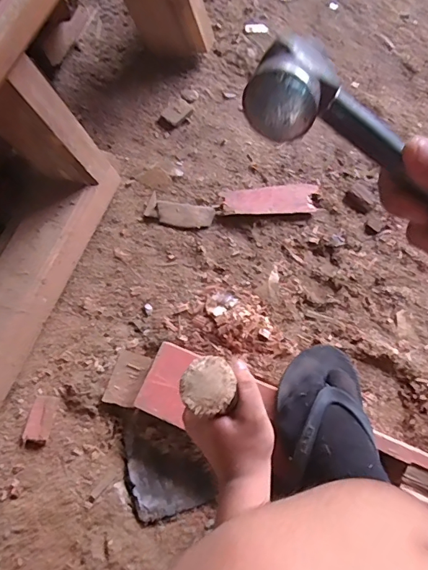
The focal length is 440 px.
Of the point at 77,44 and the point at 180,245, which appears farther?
the point at 77,44

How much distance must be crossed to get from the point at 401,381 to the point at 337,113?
50.7 centimetres

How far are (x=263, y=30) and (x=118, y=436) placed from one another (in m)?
0.763

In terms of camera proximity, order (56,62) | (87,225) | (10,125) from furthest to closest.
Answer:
(56,62) → (87,225) → (10,125)

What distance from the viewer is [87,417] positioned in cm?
62.8

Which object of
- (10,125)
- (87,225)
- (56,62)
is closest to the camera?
(10,125)

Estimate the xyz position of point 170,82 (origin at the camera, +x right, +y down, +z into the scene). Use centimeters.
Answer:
(-7.7, -36.3, 79.4)

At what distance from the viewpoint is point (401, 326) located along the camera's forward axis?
654 millimetres

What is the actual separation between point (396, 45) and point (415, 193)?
0.753 metres

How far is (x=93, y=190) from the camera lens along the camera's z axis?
667 millimetres

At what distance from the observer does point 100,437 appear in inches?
24.44

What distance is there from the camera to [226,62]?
2.667 feet

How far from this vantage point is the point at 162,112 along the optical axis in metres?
0.771

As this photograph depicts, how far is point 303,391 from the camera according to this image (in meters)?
0.544

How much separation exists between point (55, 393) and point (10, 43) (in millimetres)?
445

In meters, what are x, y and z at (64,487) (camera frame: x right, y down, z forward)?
(-0.202, 0.275, 0.599)

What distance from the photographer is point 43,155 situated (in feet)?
2.045

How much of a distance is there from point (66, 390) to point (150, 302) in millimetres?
175

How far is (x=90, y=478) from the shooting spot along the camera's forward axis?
60.3 cm

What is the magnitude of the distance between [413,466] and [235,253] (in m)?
0.382

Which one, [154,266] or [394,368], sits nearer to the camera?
[394,368]

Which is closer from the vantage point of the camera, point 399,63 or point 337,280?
point 337,280

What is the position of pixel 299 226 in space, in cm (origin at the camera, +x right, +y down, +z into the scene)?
(13.7, -9.4, 71.2)
